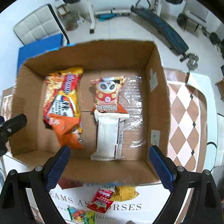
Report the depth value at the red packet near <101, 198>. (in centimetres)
22.3 cm.
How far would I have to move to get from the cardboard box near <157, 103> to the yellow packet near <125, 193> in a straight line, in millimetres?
217 mm.
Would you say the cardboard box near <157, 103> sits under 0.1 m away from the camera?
No.
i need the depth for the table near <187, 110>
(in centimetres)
24.6 cm.
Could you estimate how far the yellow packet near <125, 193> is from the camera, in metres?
0.198 m.
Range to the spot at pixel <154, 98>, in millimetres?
201 mm.
